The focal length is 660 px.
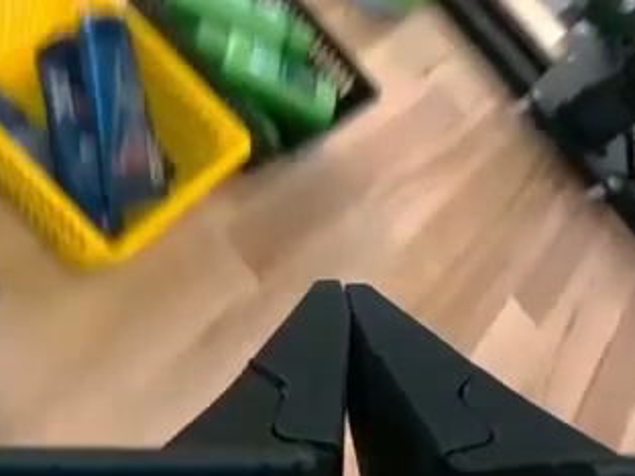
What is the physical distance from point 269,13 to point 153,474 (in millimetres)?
405

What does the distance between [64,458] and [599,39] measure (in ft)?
2.631

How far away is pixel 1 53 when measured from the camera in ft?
1.121

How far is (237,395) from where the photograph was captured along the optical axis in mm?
69

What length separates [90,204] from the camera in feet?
1.080

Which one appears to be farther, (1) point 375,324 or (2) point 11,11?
(2) point 11,11

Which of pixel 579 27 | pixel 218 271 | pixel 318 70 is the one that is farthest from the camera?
pixel 579 27

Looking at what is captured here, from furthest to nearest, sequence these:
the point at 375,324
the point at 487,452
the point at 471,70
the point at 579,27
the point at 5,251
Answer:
the point at 579,27 > the point at 471,70 > the point at 5,251 > the point at 375,324 > the point at 487,452

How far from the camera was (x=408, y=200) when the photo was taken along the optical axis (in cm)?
50.2

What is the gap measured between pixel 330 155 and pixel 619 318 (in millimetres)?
300

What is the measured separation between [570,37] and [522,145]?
0.709 feet

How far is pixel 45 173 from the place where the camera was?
328 mm

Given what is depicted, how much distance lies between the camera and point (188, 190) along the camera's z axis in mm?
346

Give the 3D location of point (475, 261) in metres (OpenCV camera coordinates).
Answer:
(0.119, 0.017, 0.513)

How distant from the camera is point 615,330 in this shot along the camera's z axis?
0.572 m

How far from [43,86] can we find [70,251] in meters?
0.088

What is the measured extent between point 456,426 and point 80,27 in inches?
13.30

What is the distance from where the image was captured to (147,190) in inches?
13.88

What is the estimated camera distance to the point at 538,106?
0.634m

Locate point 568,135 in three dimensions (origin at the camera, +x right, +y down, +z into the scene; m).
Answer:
(0.239, -0.099, 0.640)

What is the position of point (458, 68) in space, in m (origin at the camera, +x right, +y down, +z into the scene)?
(0.131, -0.159, 0.618)

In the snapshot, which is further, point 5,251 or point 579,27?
point 579,27

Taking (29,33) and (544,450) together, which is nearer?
(544,450)
